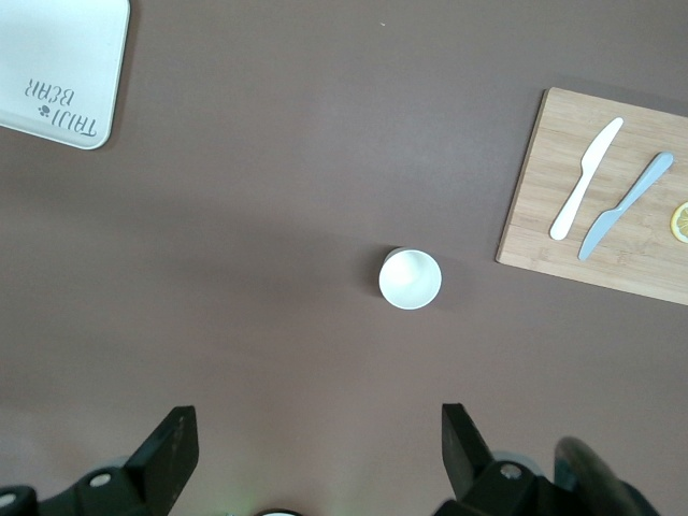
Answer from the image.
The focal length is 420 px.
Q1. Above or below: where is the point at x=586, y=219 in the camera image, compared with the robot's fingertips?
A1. In the camera image, the point at x=586, y=219 is above the robot's fingertips.

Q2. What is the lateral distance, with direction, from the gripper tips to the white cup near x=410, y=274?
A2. Just about 10.6 cm right.

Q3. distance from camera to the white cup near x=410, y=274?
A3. About 59.2 cm.

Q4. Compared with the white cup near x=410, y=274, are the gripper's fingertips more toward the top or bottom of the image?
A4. The gripper's fingertips are nearer the bottom of the image than the white cup near x=410, y=274.

